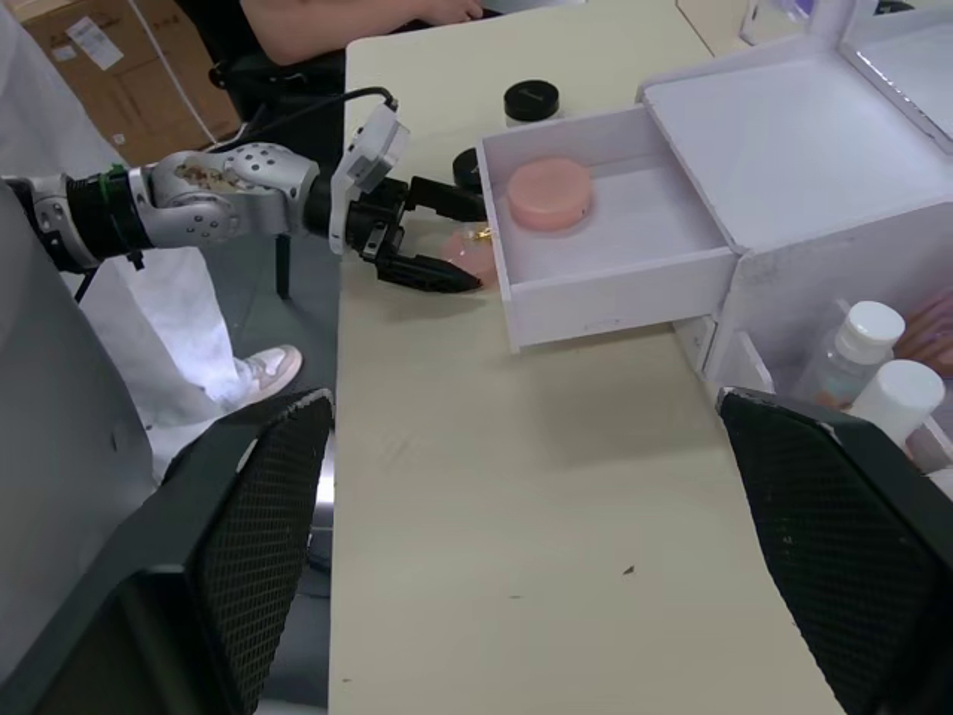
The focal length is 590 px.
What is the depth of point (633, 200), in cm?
37.8
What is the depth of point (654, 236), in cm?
35.5
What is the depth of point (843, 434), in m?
0.073
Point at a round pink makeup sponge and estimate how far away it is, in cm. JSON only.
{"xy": [551, 189], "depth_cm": 37.0}
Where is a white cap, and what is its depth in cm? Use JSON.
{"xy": [904, 391], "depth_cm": 22.8}
